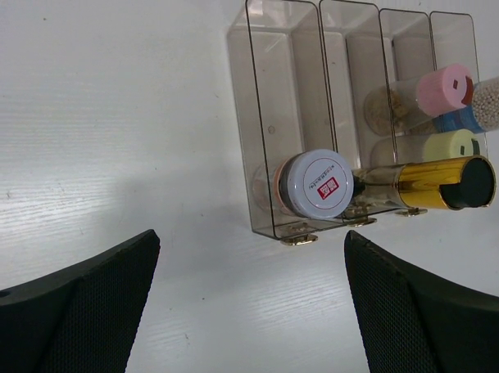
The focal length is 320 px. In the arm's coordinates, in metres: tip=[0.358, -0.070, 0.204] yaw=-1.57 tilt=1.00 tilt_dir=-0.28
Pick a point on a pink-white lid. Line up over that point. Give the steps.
Pink-white lid: at (317, 183)
Going straight down, the gripper lands at: (183, 226)
Offset right in the image ~ 0.096 m
Offset up in the image ~ 0.038 m
Image right, in the arm's axes = (cos(yaw), sin(yaw)) = (cos(-1.57), sin(-1.57)) = (0.001, -1.000)
Image up, in the arm's axes = (-sin(yaw), cos(yaw)) = (1.000, 0.001)
Move = offset right * image right + offset up * image up = 0.096 * (0.001, -1.000) + 0.038 * (1.000, 0.001) = (0.038, -0.096) m
Goal = tip + move = (0.358, -0.070) + (0.038, -0.096) = (0.396, -0.166) m
Distance to move = sqrt(0.038**2 + (-0.096)**2) = 0.103 m
Lined up before moving (within 0.02 m)? 0.103 >= 0.02, so no
